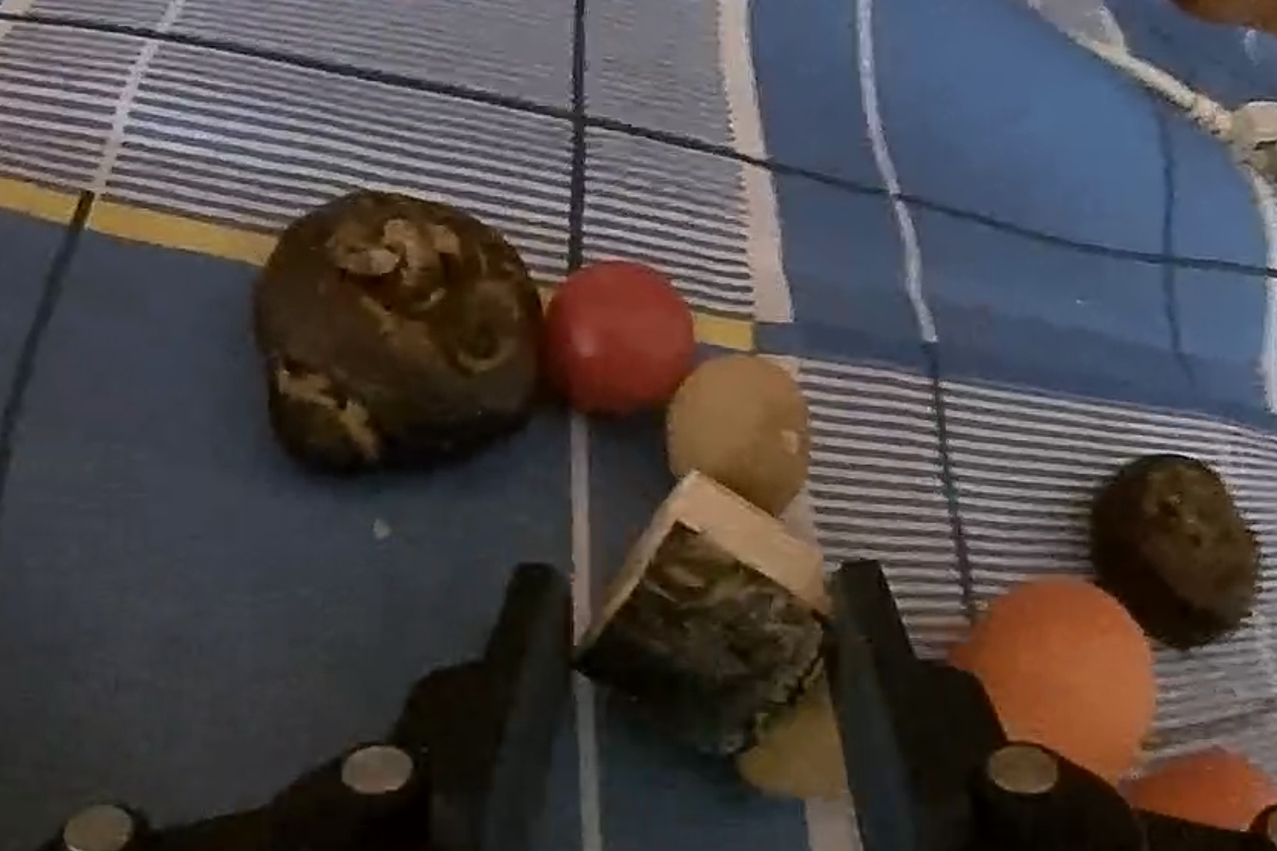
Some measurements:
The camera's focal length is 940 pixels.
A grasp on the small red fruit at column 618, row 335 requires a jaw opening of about 2.5 centimeters.
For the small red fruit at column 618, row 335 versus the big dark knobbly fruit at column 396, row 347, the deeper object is the small red fruit.
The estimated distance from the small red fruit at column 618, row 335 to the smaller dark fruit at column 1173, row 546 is 12.1 centimeters.
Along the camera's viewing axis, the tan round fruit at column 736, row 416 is 14.7 centimeters out.
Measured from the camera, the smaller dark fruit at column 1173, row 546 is 17.2 centimeters away.
